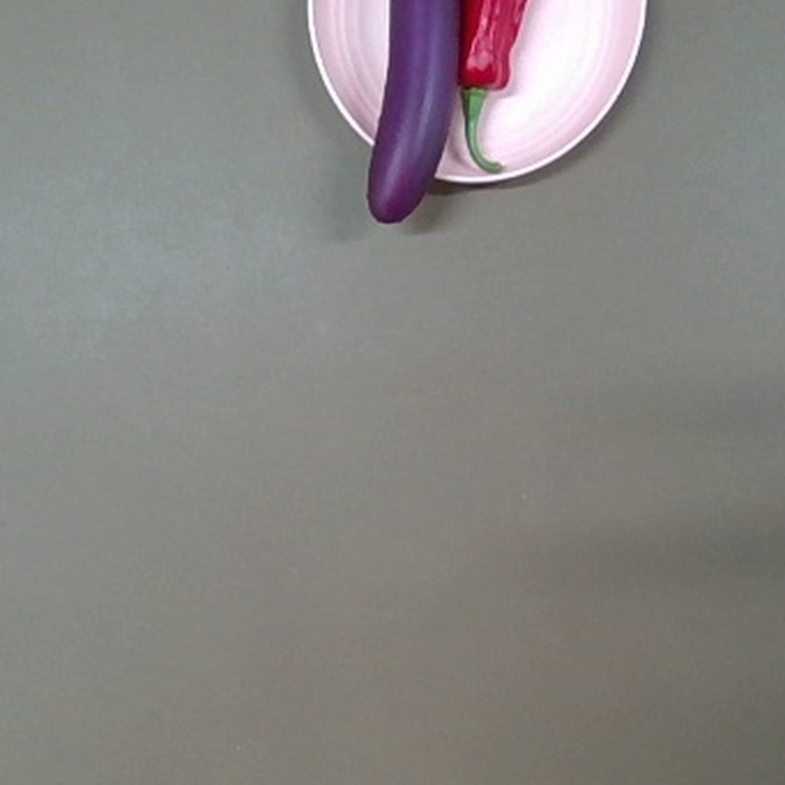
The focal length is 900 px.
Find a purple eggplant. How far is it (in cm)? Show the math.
Pixel: (422, 90)
Edge pixels: (385, 90), (456, 98)
Size in the image = sqrt((456 - 385)^2 + (98 - 90)^2) = 71 px
Physical size: about 4.1 cm
Distance from the camera = focal length * physical size / size in the image = 900 * 4.1 / 71 = 52.0 cm
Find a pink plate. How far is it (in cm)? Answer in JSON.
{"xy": [576, 51], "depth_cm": 53.6}
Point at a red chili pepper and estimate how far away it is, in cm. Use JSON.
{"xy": [489, 40], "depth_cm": 51.4}
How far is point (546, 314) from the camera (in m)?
0.585
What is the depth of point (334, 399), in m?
0.603
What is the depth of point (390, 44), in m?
0.509
